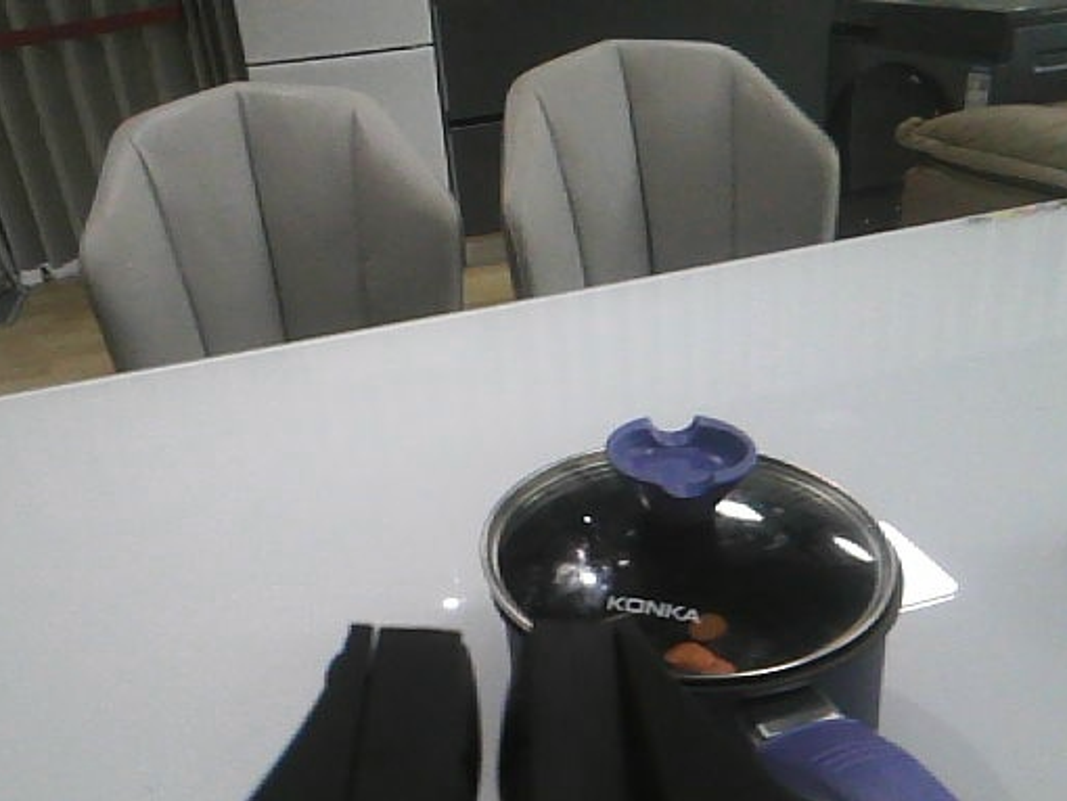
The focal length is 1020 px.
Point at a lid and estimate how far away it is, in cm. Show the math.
Pixel: (764, 574)
Opposite edges: (509, 494), (895, 600)
Size in pixels = √((895 - 509)² + (600 - 494)²) = 400 px
Real size ≈ 17.4 cm
Depth = focal length · real size / size in pixels = 1020 · 17.4 / 400 = 44.4 cm
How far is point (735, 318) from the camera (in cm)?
90.7
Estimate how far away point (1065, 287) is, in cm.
89.7
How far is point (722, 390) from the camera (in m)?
0.784
